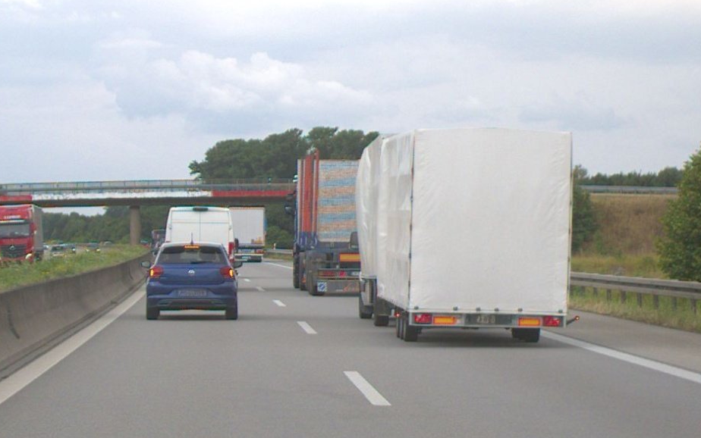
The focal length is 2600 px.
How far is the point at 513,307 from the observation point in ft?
115

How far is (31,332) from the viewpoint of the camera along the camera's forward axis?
32109 millimetres

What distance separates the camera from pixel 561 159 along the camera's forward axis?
34928 millimetres

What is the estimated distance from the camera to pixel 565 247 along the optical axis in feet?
114

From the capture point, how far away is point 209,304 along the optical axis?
46.4 meters

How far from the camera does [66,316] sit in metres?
38.7
